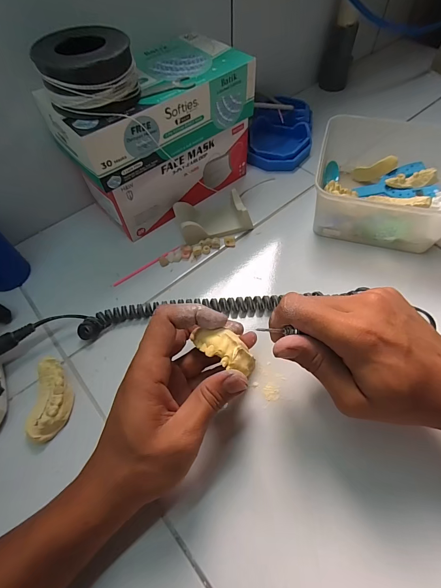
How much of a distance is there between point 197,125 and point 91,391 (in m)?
0.295

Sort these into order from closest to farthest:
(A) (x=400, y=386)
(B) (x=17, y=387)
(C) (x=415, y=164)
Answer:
1. (A) (x=400, y=386)
2. (B) (x=17, y=387)
3. (C) (x=415, y=164)

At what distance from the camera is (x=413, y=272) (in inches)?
13.79

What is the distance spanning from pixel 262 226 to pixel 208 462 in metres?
0.275

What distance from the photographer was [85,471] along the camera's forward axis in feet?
0.689

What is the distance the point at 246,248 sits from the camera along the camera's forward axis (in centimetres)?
38.1

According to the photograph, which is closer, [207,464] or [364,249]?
[207,464]

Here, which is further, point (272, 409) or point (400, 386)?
point (272, 409)

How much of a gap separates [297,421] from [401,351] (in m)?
0.115

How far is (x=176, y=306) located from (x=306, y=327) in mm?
95

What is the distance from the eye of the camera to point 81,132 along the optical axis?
265mm

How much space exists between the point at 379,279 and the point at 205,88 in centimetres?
28.2

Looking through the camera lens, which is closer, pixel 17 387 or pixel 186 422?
pixel 186 422

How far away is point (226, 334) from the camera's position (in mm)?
235

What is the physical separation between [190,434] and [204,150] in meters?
0.313

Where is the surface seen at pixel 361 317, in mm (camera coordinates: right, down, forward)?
(92, 15, 198)

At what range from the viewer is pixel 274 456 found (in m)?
0.253

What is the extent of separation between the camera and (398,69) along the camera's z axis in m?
0.616

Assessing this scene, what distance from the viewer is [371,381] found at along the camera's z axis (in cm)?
19.2

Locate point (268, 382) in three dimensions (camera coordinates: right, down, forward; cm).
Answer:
(4.6, 8.4, 28.9)

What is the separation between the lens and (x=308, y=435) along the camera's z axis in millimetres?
260

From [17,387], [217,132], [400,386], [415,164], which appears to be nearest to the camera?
[400,386]

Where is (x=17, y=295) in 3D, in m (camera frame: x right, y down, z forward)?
(-0.233, 0.002, 0.349)
